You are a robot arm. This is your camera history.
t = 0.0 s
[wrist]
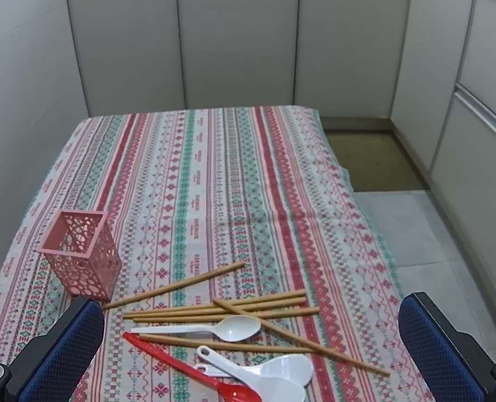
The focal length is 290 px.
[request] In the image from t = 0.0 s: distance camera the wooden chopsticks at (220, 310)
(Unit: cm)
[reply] 40.9 cm
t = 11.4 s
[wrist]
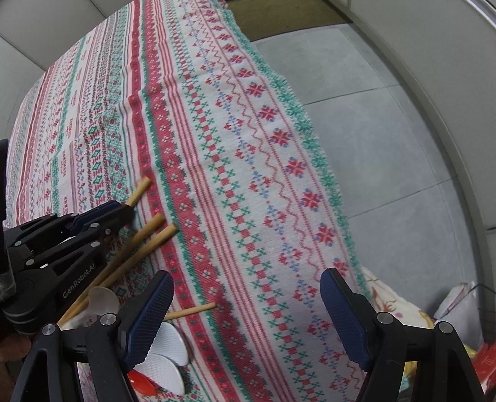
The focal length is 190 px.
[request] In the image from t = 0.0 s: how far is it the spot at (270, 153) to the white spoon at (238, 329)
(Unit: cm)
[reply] 39.2 cm
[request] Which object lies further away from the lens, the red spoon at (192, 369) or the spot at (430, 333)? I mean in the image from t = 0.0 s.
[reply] the red spoon at (192, 369)
